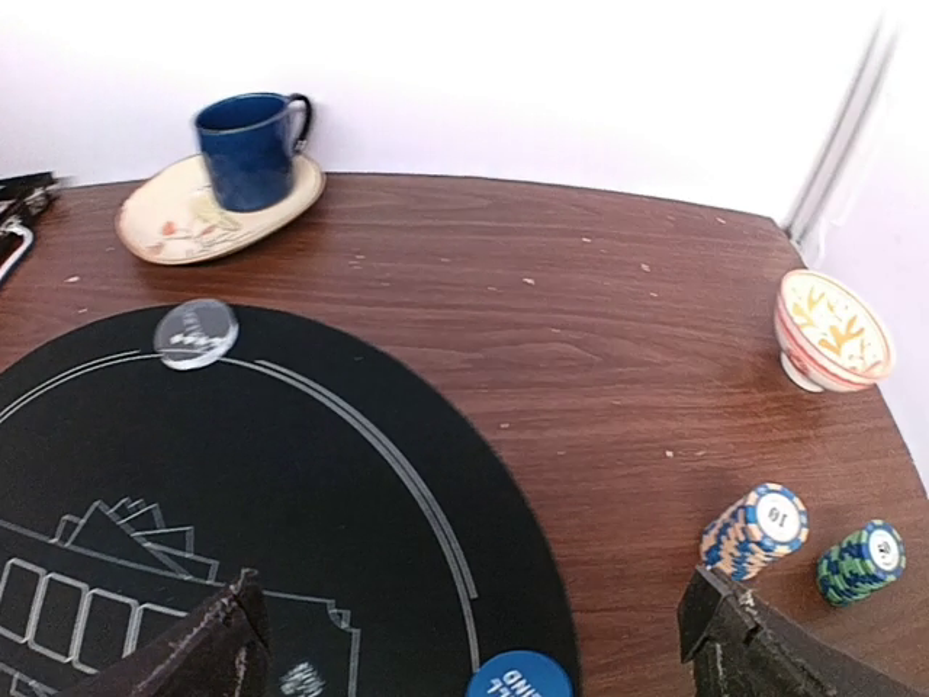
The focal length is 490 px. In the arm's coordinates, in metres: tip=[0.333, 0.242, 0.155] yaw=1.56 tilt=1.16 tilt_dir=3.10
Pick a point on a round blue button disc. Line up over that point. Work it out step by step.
Round blue button disc: at (514, 674)
Spot straight below the gripper: (460, 668)
Offset right in the image ≈ 0.025 m
Offset up in the image ≈ -0.004 m
Image right, in the arm's axes = (cos(yaw), sin(yaw)) = (cos(1.56), sin(1.56)) = (0.011, 1.000)
Image up, in the arm's axes = (-sin(yaw), cos(yaw)) = (-1.000, 0.011)
Move = offset right * image right + offset up * image up = 0.025 * (0.011, 1.000) + (-0.004) * (-1.000, 0.011) = (0.004, 0.025) m
New position = tip + move = (0.333, 0.242) + (0.004, 0.025) = (0.337, 0.267) m
Length of the move = sqrt(0.004^2 + 0.025^2) = 0.025 m
Lined up to begin with (within 0.02 m)? 0.025 >= 0.02, so no
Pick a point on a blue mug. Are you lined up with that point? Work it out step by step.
Blue mug: at (250, 148)
Spot straight below the gripper: (460, 668)
Offset right in the image ≈ -0.178 m
Offset up in the image ≈ 0.335 m
Image right, in the arm's axes = (cos(yaw), sin(yaw)) = (cos(1.56), sin(1.56)) = (0.011, 1.000)
Image up, in the arm's axes = (-sin(yaw), cos(yaw)) = (-1.000, 0.011)
Move = offset right * image right + offset up * image up = -0.178 * (0.011, 1.000) + 0.335 * (-1.000, 0.011) = (-0.337, -0.174) m
New position = tip + move = (0.333, 0.242) + (-0.337, -0.174) = (-0.004, 0.068) m
Length of the move = sqrt((-0.337)^2 + (-0.174)^2) = 0.379 m
Lined up (within 0.02 m)? 0.379 >= 0.02, so no
